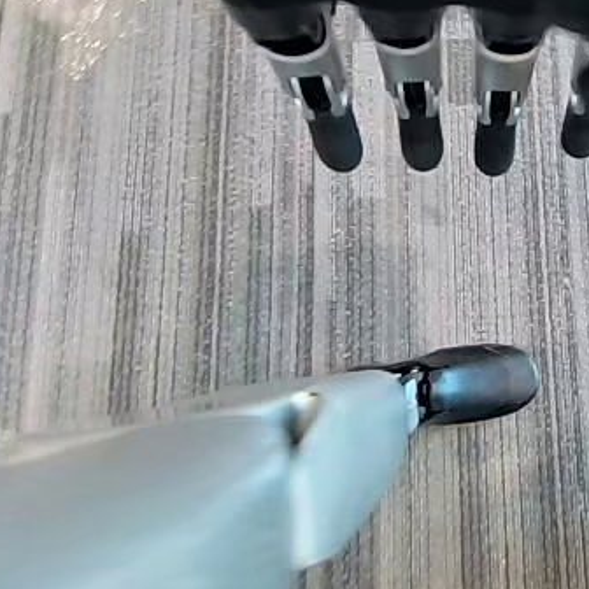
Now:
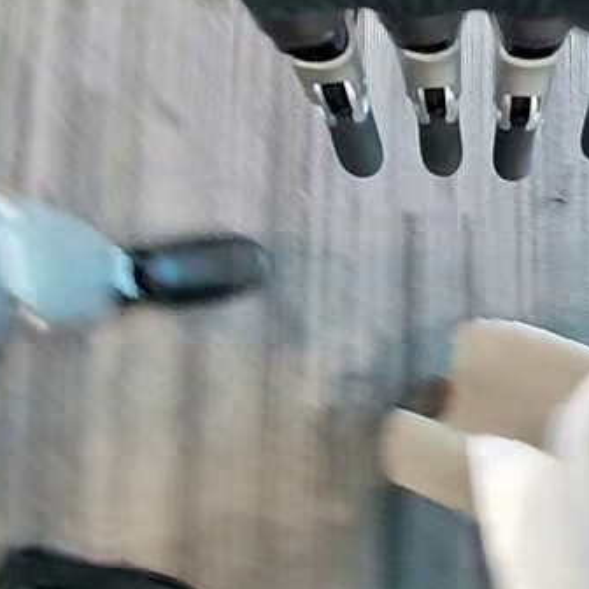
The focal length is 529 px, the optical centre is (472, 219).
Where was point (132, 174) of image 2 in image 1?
[404, 279]
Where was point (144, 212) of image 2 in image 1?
[420, 319]
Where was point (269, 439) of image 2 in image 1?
[562, 558]
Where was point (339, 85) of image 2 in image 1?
on the gripper
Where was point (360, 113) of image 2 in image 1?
moved
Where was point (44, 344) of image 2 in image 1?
hidden
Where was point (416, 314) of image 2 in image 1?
out of view
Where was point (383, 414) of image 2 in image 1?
out of view
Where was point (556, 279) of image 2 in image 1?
out of view
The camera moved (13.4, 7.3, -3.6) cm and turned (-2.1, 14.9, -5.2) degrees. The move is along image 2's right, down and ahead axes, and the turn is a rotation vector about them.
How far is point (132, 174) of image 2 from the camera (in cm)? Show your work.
Same point in image 1: (404, 279)
Lens distortion: small
Without the rotation = (404, 279) rotated by (2.1, -14.9, 5.2) degrees = (252, 250)
Shift in x = 252 - 132 = 120 px
Pixels from centre = 252 - 472 = -220 px
Depth = (focal length · move right - pixels from centre · move ahead) / shift = (529 · 13.4 - (-220) · (-3.6)) / 120 = (7088.6 - 792) / 120 = 6296.6 / 120 = 52.5 cm
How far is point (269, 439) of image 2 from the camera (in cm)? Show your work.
Same point in image 1: (562, 558)
Lens distortion: small
Without the rotation = (562, 558) rotated by (2.1, -14.9, 5.2) degrees = (394, 531)
Shift in x = 394 - 269 = 125 px
Pixels from centre = 394 - 472 = -78 px
Depth = (focal length · move right - pixels from centre · move ahead) / shift = (529 · 13.4 - (-78) · (-3.6)) / 125 = (7088.6 - 280.8) / 125 = 6807.8 / 125 = 54.5 cm
